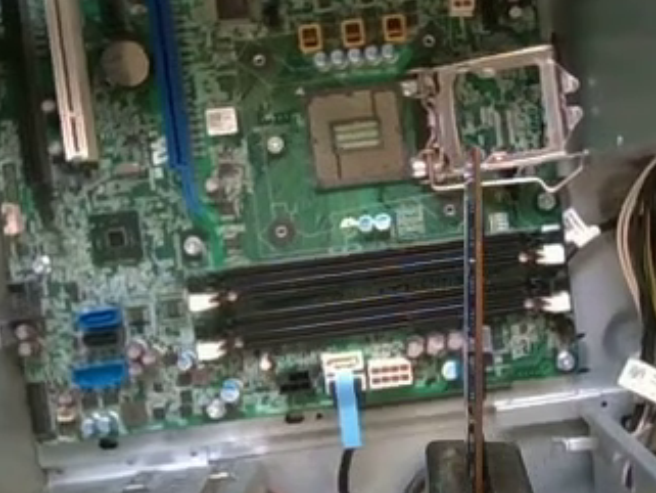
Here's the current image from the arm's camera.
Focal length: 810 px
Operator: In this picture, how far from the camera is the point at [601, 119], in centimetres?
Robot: 30.1 cm
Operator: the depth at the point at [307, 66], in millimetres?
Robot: 357 mm
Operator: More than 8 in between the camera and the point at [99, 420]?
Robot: Yes
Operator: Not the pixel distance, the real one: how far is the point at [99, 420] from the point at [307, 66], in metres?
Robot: 0.178 m
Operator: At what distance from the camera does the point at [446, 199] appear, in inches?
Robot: 14.0 in
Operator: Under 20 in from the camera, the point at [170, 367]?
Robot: Yes
